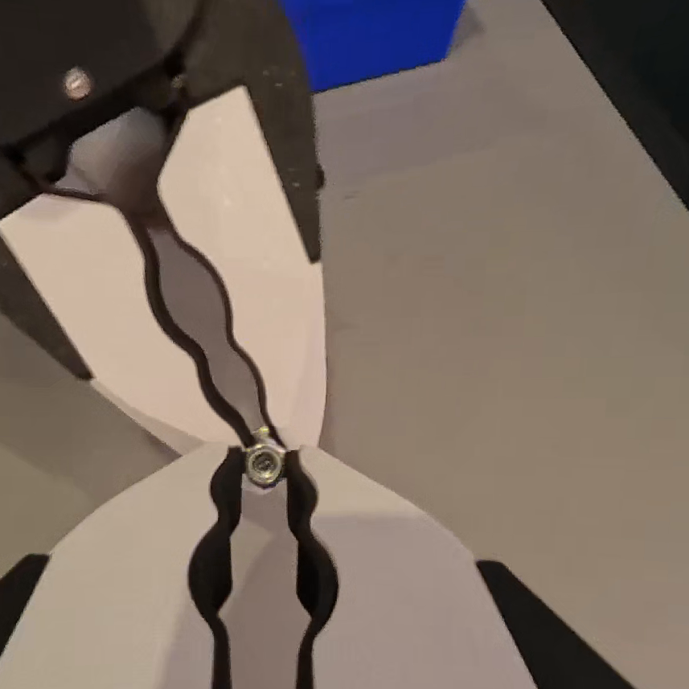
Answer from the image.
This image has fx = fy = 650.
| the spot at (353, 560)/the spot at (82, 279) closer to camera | The spot at (353, 560). |
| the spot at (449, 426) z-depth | 12.7 inches. |
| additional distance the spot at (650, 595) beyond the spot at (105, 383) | 4.8 inches. |
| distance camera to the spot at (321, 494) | 4.2 inches. |
